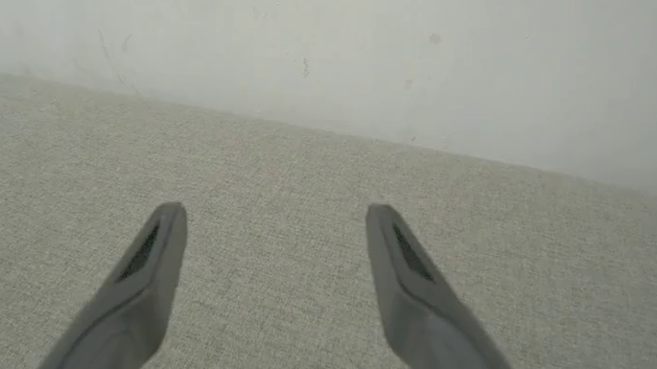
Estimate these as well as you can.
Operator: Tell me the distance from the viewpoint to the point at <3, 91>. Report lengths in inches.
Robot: 16.4 inches
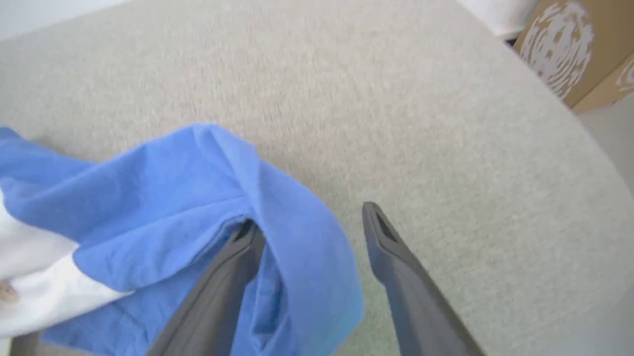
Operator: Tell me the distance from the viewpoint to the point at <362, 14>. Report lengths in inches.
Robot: 10.4 inches
